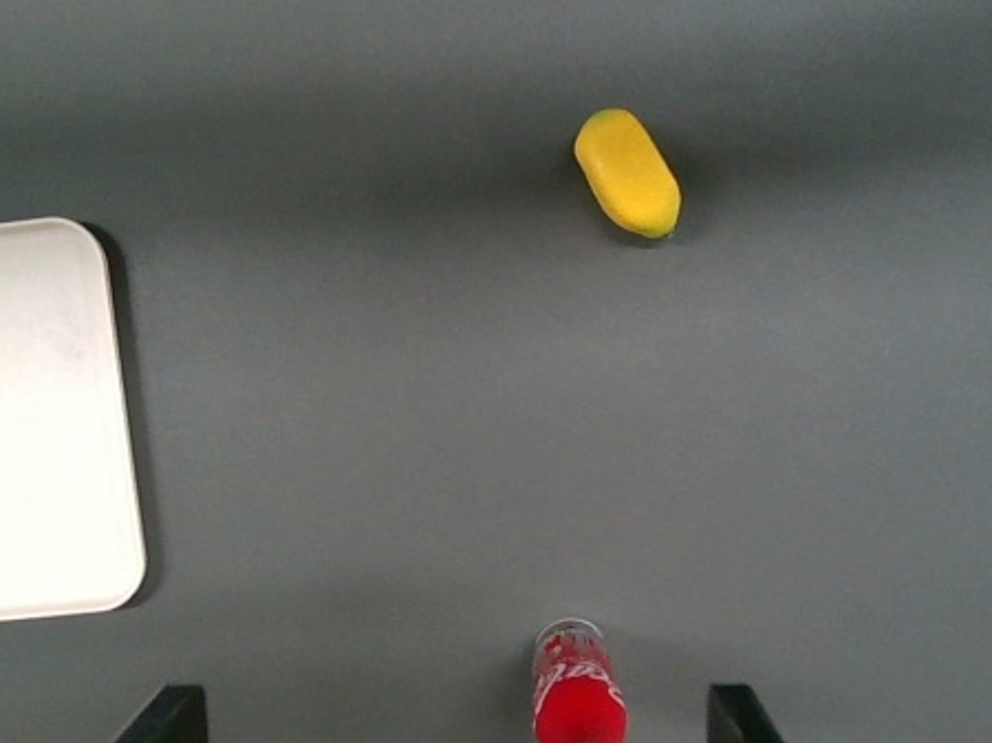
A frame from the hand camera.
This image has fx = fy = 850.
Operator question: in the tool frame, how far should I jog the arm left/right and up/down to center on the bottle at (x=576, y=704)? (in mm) 48 millimetres right, 139 millimetres down
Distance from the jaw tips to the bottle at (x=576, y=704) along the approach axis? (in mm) 277 millimetres
